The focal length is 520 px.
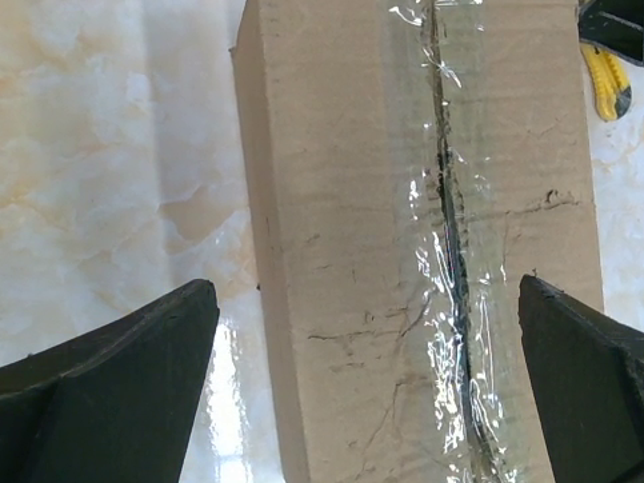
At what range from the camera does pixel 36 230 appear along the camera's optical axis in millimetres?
294

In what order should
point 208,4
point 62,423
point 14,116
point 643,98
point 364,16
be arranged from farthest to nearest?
point 643,98 → point 208,4 → point 14,116 → point 364,16 → point 62,423

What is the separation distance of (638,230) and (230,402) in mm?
331

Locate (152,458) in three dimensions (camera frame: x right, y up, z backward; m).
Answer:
(-0.035, -0.044, -0.111)

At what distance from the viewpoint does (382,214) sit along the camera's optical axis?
0.23m

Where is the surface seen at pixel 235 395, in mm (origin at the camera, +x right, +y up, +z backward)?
(-52, -93, -322)

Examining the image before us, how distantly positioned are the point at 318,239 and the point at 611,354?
0.15 meters

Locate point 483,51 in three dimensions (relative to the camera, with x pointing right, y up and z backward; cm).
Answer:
(7.8, 9.2, -24.3)

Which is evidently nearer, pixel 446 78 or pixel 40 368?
pixel 40 368

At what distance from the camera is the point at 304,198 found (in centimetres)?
22.4

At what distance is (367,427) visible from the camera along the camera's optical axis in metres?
0.24

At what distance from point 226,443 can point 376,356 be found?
137mm

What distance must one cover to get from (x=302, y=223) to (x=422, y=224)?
5.7 cm

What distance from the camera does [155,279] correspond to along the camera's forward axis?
0.31 meters

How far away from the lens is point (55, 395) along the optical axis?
3.06 inches

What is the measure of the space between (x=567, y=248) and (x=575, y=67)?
0.306 ft

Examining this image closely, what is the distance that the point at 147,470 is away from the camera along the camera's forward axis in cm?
10.8

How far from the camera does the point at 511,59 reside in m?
0.25

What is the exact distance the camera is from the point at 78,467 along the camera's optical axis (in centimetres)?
8.4

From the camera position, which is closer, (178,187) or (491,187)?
(491,187)

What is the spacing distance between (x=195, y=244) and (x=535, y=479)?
0.22 m

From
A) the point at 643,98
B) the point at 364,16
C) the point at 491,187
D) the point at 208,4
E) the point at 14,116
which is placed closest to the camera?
the point at 364,16

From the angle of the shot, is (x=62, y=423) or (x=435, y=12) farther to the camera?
(x=435, y=12)
